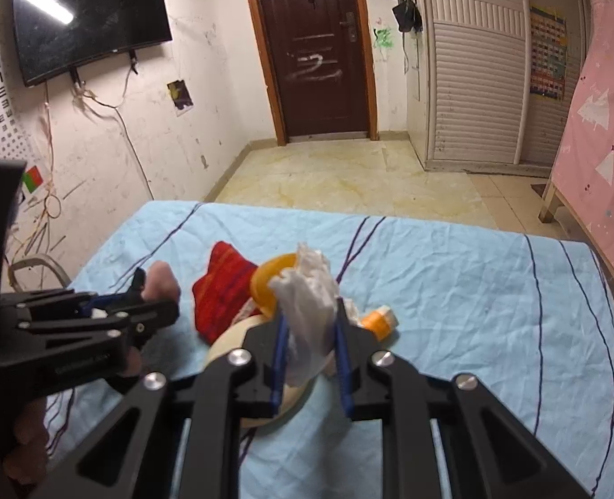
> Depth to the surface at column 371, row 134, please.
a: 7 feet
b: 15 feet
a
> From the camera, how far is the surface at column 192, row 17?
a: 14 feet
b: 4 feet
c: 2 feet
d: 8 feet
b
> For this image, is the camera closer to the surface at column 345, row 211 or not, when compared with the surface at column 146, row 168?
a: No
b: Yes
a
